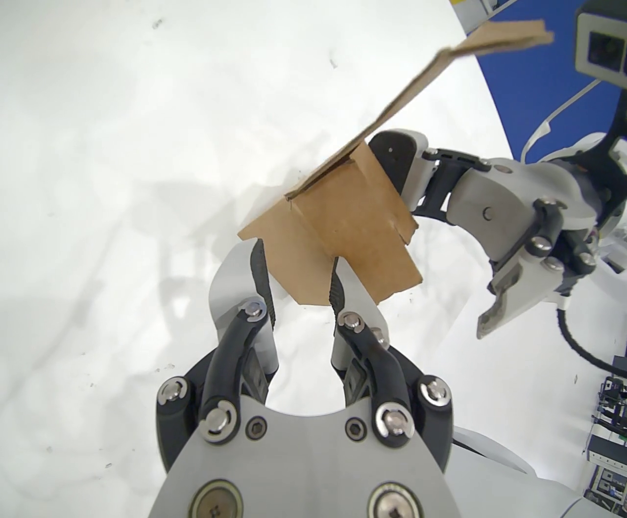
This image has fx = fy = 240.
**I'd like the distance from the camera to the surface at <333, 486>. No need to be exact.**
roughly 2 inches

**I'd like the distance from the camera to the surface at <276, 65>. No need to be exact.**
roughly 8 inches

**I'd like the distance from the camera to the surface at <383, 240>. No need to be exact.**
roughly 5 inches

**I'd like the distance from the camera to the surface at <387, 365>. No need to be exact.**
roughly 3 inches

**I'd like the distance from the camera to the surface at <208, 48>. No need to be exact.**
roughly 7 inches

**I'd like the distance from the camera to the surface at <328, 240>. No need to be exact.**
roughly 5 inches

